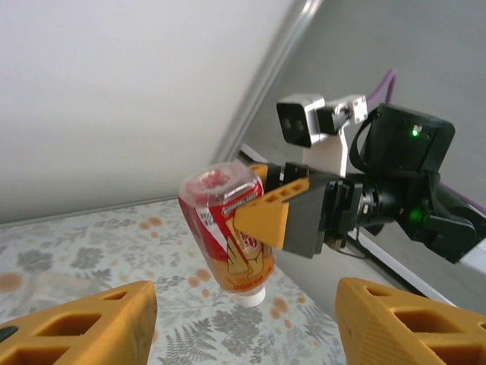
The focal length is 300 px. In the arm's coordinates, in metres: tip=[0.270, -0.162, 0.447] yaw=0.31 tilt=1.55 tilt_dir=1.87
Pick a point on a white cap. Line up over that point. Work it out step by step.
White cap: pixel (254, 299)
Where the gripper would land: below the image
Offset right in the image: about 0.074 m
Offset up in the image: about 0.129 m
Image right, in the arm's axes = (cos(yaw), sin(yaw)) = (cos(0.31), sin(0.31)) = (0.952, 0.305)
Image up, in the arm's axes = (-sin(yaw), cos(yaw)) = (-0.305, 0.952)
Move = offset right * image right + offset up * image up = 0.074 * (0.952, 0.305) + 0.129 * (-0.305, 0.952) = (0.031, 0.145) m
Target = tip + move = (0.270, -0.162) + (0.031, 0.145) = (0.301, -0.017) m
Length of the move = sqrt(0.031^2 + 0.145^2) = 0.148 m
Lined up already (within 0.02 m)? 0.148 >= 0.02, so no
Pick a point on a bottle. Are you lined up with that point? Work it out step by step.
Bottle: pixel (240, 261)
Where the gripper would land: below the image
Offset right in the image: about 0.036 m
Offset up in the image: about 0.113 m
Image right, in the arm's axes = (cos(yaw), sin(yaw)) = (cos(0.31), sin(0.31)) = (0.952, 0.305)
Image up, in the arm's axes = (-sin(yaw), cos(yaw)) = (-0.305, 0.952)
Move = offset right * image right + offset up * image up = 0.036 * (0.952, 0.305) + 0.113 * (-0.305, 0.952) = (0.000, 0.119) m
Target = tip + move = (0.270, -0.162) + (0.000, 0.119) = (0.270, -0.043) m
Length of the move = sqrt(0.000^2 + 0.119^2) = 0.119 m
Lined up (within 0.02 m)? 0.119 >= 0.02, so no
